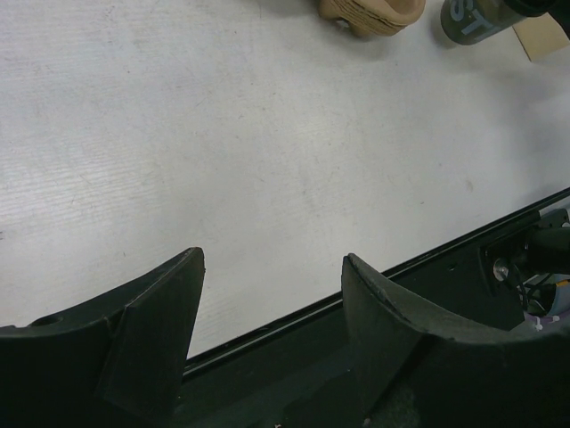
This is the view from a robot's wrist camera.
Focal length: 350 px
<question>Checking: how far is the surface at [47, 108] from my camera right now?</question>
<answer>roughly 0.261 m</answer>
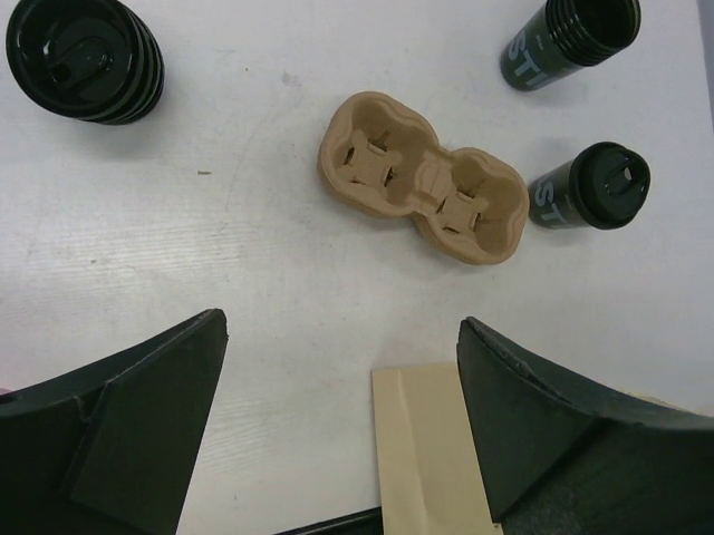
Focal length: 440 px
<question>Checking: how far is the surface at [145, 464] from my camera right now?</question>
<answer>roughly 0.095 m</answer>
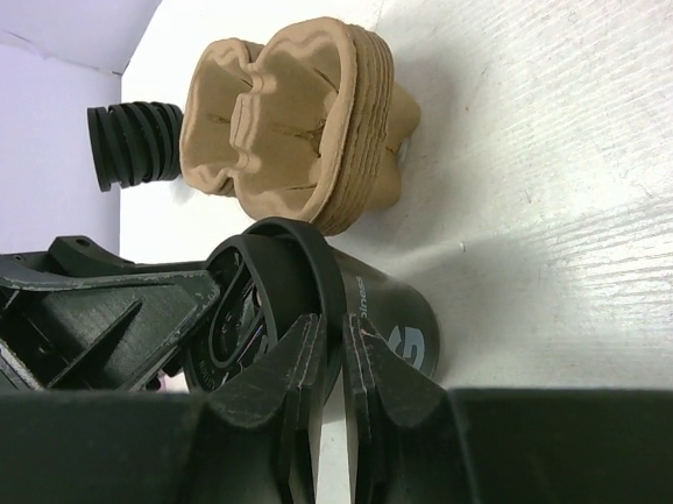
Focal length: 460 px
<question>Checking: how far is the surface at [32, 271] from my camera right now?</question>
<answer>roughly 0.196 m</answer>
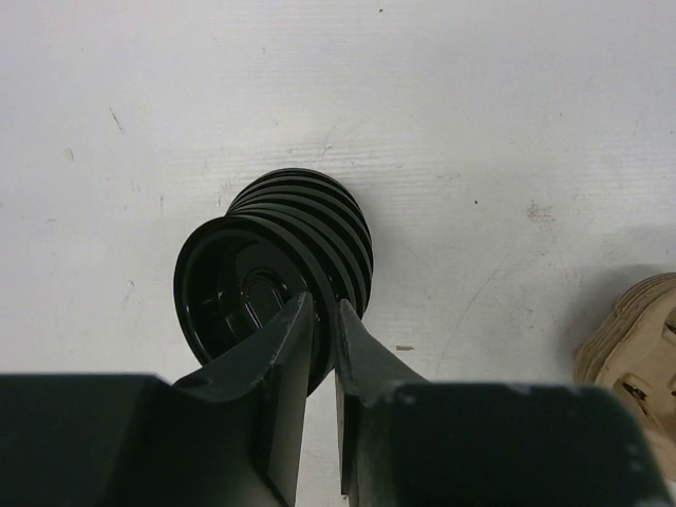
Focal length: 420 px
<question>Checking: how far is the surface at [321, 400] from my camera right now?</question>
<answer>roughly 0.306 m</answer>
